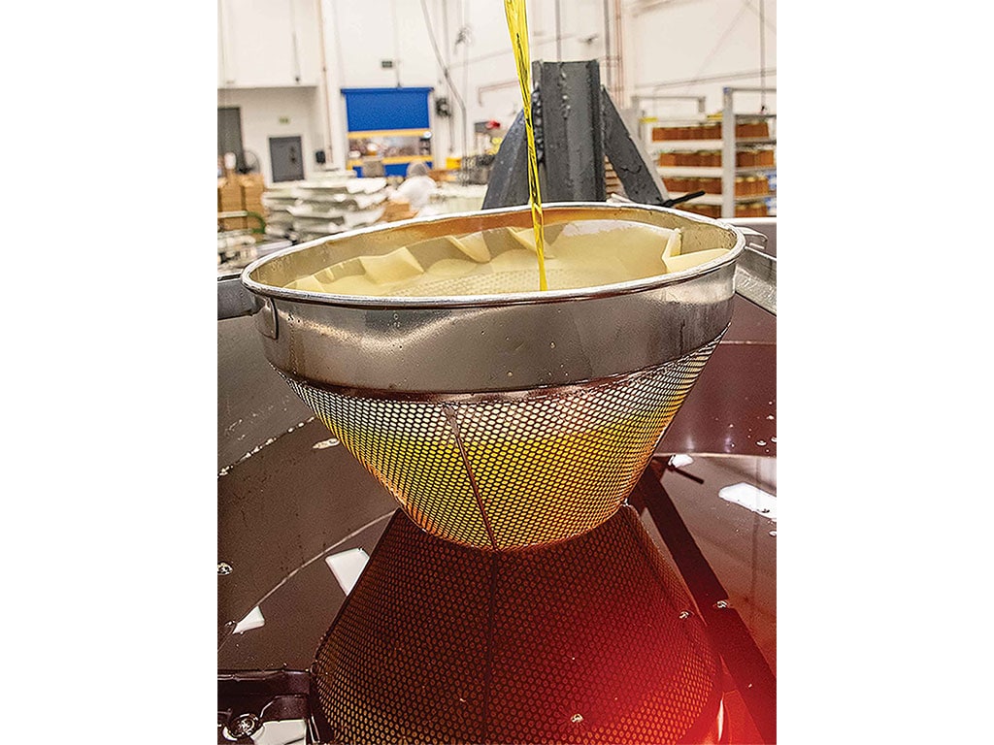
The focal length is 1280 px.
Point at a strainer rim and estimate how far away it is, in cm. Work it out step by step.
Pixel: (495, 297)
Edge pixels: (245, 281), (742, 249)
Apparent size = sqrt((742 - 245)**2 + (281 - 249)**2) = 498 px
Physical size ~ 38.2 cm
Depth = focal length * physical size / apparent size = 1280 * 38.2 / 498 = 98.2 cm
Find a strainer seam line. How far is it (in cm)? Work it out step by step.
Pixel: (469, 470)
Edge pixels: (447, 405), (496, 549)
Apparent size = sqrt((496 - 447)**2 + (549 - 405)**2) = 152 px
Physical size ~ 12.2 cm
Depth = focal length * physical size / apparent size = 1280 * 12.2 / 152 = 102.7 cm
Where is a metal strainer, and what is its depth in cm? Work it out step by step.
Pixel: (501, 374)
Edge pixels: (286, 378), (700, 371)
Apparent size = sqrt((700 - 286)**2 + (378 - 371)**2) = 414 px
Physical size ~ 33.8 cm
Depth = focal length * physical size / apparent size = 1280 * 33.8 / 414 = 104.5 cm
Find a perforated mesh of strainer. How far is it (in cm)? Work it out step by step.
Pixel: (511, 450)
Edge pixels: (362, 462), (657, 438)
Apparent size = sqrt((657 - 362)**2 + (462 - 438)**2) = 296 px
Physical size ~ 25.0 cm
Depth = focal length * physical size / apparent size = 1280 * 25.0 / 296 = 108.1 cm
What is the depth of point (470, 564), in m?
1.145
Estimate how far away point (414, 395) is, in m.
1.013
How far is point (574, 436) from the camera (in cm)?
106.5
